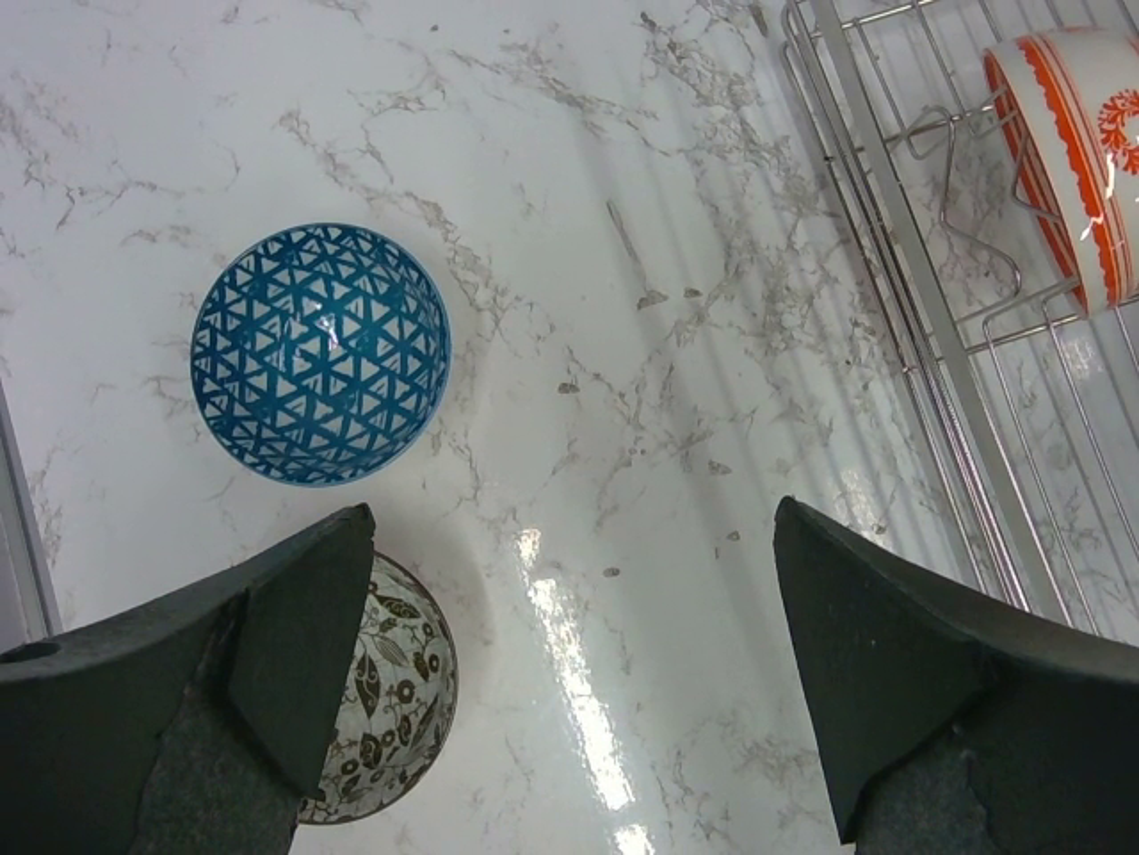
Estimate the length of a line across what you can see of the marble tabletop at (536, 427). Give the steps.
Actual size ~ 46.6 cm
Edges: (16, 427), (908, 427)
Size in the image = 908 - 16 = 892 px
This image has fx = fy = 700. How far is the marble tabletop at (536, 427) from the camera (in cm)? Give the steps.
Distance from the camera = focal length * actual size / size in the image = 700 * 46.6 / 892 = 36.6 cm
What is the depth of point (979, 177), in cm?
35.2
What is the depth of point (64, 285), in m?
0.376
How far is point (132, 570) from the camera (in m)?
0.360
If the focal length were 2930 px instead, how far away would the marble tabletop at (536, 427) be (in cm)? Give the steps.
Distance from the camera = focal length * actual size / size in the image = 2930 * 46.6 / 892 = 153.1 cm
